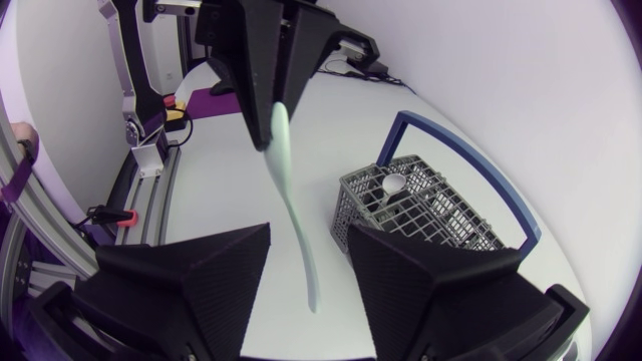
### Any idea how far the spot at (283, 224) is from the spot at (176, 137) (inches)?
Roughly 15.4 inches

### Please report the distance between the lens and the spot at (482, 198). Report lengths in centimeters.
Roughly 43.9 centimeters

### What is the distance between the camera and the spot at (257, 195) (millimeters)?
Roughly 408 millimeters

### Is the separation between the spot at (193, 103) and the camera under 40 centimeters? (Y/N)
N

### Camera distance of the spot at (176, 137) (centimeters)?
Roughly 52.5 centimeters

